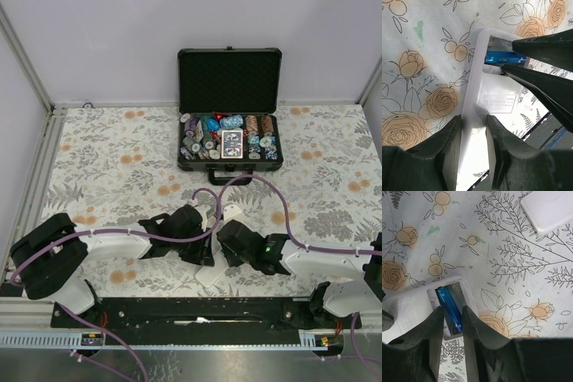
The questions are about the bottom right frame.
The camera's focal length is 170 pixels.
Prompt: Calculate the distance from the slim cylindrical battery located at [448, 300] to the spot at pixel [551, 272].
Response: approximately 0.094 metres

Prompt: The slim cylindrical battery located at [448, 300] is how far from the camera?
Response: approximately 0.149 metres

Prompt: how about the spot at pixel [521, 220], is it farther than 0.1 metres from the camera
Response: yes

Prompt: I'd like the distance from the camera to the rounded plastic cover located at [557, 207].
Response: approximately 0.146 metres

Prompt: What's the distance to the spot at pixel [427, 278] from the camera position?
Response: approximately 0.155 metres

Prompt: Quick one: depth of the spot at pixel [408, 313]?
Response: approximately 0.142 metres

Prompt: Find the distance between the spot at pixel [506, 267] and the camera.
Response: approximately 0.158 metres

